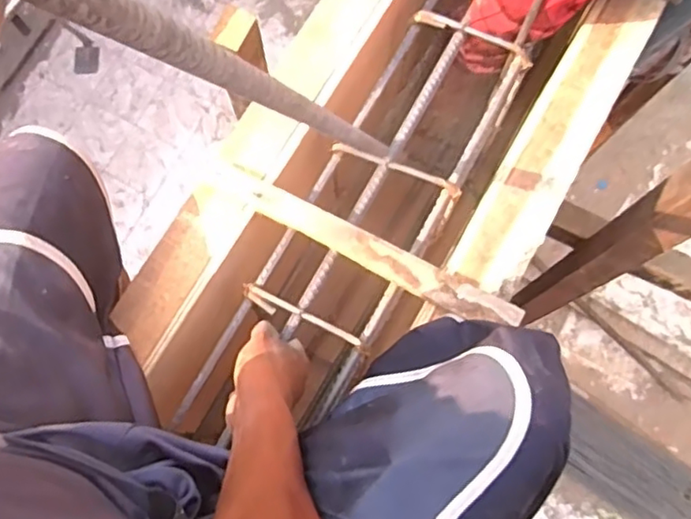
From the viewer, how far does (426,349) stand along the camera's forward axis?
1.798 feet

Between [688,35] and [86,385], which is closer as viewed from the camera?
[86,385]

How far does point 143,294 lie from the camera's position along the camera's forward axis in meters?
0.625

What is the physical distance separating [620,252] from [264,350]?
542 millimetres

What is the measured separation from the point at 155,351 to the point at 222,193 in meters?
0.172

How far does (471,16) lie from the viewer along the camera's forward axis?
706 millimetres

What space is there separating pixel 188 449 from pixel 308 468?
0.329 feet

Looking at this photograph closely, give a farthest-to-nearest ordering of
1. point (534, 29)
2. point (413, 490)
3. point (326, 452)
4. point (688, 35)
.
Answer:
1. point (688, 35)
2. point (534, 29)
3. point (326, 452)
4. point (413, 490)

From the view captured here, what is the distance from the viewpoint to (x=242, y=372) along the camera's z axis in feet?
1.798

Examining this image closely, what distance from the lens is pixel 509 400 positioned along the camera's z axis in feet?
1.470

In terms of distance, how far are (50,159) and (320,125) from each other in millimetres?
249

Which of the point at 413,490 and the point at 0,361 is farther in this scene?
the point at 0,361

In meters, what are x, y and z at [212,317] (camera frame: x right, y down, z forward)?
(-0.144, 0.063, 0.670)

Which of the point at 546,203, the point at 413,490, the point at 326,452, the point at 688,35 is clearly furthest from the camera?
the point at 688,35

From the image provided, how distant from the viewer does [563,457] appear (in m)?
0.472

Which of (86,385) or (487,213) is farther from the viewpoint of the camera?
(487,213)

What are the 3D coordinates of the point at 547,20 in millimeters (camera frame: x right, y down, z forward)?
(221, -261, 684)

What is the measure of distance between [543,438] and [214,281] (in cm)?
36.8

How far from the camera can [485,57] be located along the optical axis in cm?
76.4

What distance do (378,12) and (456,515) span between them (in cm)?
52.1

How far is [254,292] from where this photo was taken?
64.4 centimetres

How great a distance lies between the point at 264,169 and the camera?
0.642 metres

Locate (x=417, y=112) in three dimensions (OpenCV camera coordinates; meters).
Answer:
(0.080, -0.163, 0.693)
